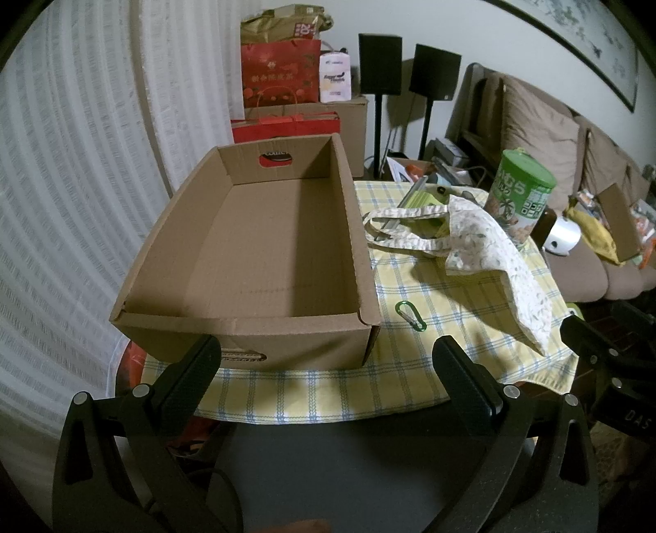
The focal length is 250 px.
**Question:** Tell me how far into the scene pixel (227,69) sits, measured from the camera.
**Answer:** roughly 50.0 cm

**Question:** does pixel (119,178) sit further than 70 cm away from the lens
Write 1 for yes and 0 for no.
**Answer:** 0

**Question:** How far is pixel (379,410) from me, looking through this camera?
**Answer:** roughly 19.9 cm

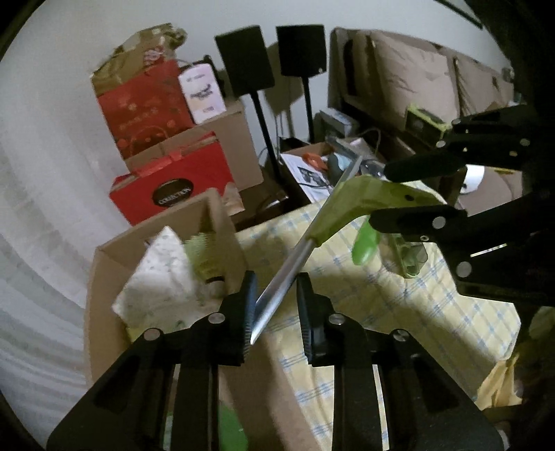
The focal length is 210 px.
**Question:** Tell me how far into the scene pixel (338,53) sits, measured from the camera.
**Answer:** roughly 73.9 cm

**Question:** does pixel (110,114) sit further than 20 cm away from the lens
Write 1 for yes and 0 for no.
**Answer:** 1

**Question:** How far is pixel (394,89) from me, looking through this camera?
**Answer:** roughly 63.2 cm

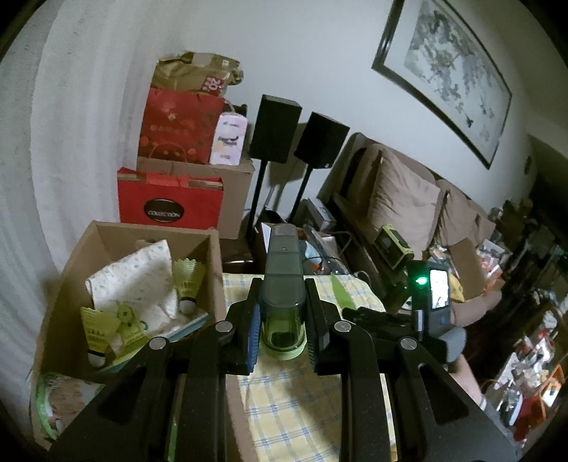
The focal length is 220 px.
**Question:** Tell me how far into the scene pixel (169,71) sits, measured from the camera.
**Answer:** roughly 43.4 cm

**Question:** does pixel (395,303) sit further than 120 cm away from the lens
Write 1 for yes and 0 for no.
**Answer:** 0

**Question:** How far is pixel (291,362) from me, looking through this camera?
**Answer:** roughly 29.7 cm

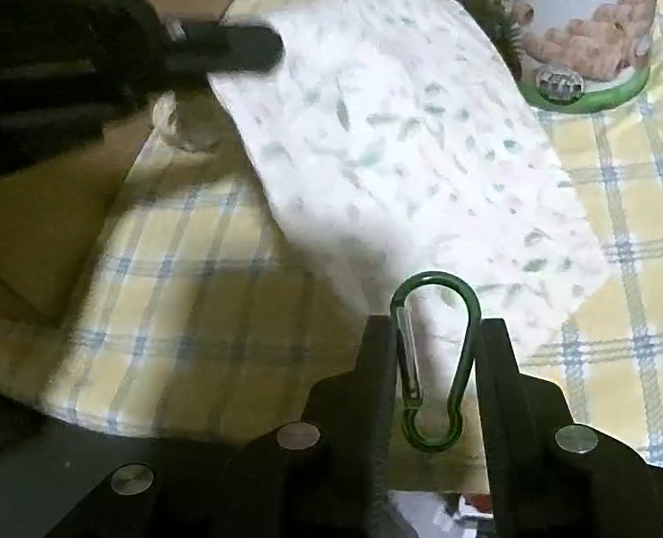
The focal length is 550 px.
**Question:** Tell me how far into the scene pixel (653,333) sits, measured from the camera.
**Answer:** roughly 19.7 cm

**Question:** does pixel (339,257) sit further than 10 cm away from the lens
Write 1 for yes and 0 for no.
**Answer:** 1

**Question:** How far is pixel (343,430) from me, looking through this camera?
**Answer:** roughly 8.7 cm

